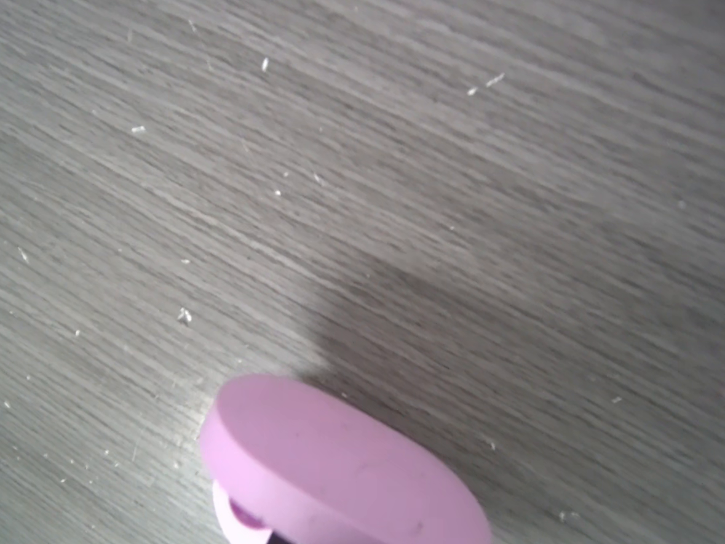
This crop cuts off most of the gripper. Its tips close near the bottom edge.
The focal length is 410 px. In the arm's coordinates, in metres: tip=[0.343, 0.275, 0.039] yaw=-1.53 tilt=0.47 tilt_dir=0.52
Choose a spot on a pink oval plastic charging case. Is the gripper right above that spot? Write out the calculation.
Pink oval plastic charging case: at (315, 474)
Going straight down, the gripper lands at: (368, 484)
Offset right in the picture: about -0.001 m
Offset up in the picture: about 0.023 m
Picture right, in the arm's axes = (cos(yaw), sin(yaw)) = (cos(-1.53), sin(-1.53)) = (0.041, -0.999)
Picture up, in the arm's axes = (-sin(yaw), cos(yaw)) = (0.999, 0.041)
Move = offset right * picture right + offset up * picture up = -0.001 * (0.041, -0.999) + 0.023 * (0.999, 0.041) = (0.023, 0.002) m
Goal = tip + move = (0.343, 0.275) + (0.023, 0.002) = (0.366, 0.277) m
Length of the move = sqrt(0.023^2 + 0.002^2) = 0.023 m
Lined up (within 0.02 m)? 0.023 >= 0.02, so no
